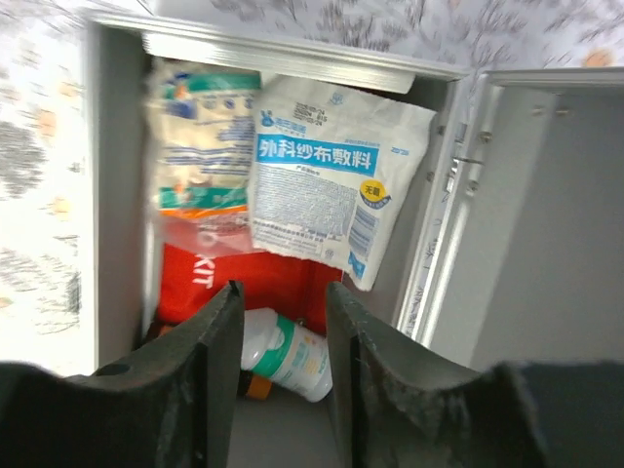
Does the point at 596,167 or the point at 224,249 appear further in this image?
the point at 224,249

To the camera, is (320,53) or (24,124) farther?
(24,124)

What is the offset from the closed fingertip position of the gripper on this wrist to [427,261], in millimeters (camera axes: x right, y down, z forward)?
(65, -7, 58)

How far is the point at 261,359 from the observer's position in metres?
0.285

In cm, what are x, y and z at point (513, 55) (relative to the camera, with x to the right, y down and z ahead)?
(14.0, -12.4, 30.1)

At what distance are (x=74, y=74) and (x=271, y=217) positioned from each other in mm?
158

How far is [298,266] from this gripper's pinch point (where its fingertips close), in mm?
155

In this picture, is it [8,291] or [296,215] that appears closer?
[296,215]

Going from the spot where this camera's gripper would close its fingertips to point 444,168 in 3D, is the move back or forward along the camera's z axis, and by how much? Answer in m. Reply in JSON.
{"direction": "forward", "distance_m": 0.045}

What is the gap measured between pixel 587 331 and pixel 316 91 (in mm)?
160

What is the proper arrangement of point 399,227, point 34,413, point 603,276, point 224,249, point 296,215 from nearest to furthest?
point 34,413 → point 603,276 → point 399,227 → point 296,215 → point 224,249

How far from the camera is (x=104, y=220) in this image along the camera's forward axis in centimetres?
19.0

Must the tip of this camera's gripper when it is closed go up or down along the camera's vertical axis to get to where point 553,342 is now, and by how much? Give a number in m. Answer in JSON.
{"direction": "down", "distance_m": 0.026}

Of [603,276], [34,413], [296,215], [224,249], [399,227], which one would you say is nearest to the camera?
[34,413]

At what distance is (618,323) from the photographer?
158 mm

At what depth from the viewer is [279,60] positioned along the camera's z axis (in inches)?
6.99

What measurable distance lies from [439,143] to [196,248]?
0.544 ft

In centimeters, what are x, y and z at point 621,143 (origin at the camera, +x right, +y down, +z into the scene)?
(11.4, -3.3, 16.1)

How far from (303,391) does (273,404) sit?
3.6 cm

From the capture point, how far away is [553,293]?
186 millimetres

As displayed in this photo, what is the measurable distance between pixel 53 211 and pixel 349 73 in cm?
23.1

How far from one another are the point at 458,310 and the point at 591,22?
235mm

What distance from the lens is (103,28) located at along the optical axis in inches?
6.26

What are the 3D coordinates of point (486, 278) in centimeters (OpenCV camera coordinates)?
(8.6, 2.2, 21.5)

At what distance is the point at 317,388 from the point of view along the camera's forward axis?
294 mm

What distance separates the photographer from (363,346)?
0.287 feet

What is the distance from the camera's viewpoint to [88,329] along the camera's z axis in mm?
192
